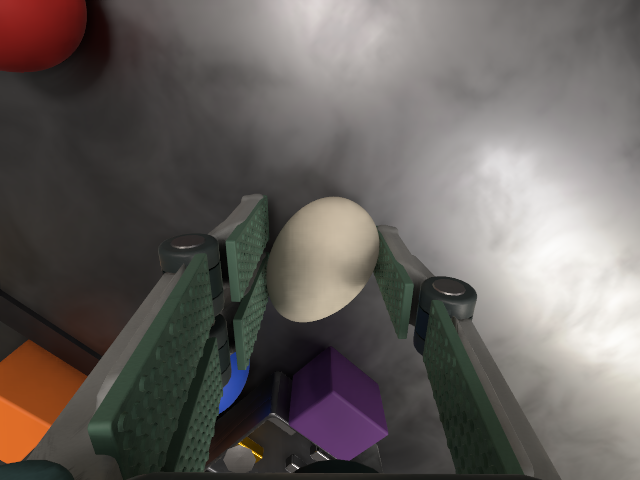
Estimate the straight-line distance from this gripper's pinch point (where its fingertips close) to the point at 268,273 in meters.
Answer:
0.03

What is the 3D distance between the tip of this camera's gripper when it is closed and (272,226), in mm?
57

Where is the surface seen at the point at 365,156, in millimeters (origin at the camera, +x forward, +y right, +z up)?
(202, 27, 50)

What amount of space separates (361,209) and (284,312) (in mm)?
66

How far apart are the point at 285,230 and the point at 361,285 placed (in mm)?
47

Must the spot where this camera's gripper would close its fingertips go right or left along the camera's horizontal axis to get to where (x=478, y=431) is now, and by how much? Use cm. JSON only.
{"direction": "right", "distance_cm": 3.4}

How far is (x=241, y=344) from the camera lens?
140 mm

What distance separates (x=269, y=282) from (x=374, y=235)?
0.06m

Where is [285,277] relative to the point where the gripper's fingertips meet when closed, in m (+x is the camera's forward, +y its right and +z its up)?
(-0.012, -0.017, -0.006)

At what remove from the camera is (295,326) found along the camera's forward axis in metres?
0.25

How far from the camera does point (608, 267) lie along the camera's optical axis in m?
0.23

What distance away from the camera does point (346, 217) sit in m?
0.16

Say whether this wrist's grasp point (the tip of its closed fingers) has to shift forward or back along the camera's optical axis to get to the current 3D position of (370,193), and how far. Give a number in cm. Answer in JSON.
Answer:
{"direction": "forward", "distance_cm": 3.5}

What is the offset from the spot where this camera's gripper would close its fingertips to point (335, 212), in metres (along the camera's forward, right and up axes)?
(-0.015, 0.007, 0.025)

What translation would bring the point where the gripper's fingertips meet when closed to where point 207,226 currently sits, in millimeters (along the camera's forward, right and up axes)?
(43, -73, 21)

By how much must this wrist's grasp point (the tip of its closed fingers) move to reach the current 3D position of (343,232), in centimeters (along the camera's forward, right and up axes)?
(-1.9, 1.0, 1.5)

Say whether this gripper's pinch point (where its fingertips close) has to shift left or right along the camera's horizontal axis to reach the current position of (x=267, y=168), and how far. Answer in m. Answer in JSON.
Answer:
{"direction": "left", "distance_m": 0.032}

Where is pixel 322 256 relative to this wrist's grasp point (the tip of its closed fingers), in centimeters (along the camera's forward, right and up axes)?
(-2.2, 0.1, 0.5)

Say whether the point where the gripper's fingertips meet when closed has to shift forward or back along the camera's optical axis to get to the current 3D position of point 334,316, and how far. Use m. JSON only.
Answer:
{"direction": "forward", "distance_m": 0.069}

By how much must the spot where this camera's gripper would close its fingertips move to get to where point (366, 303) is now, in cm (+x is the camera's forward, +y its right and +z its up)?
(6.5, 3.3, -3.3)
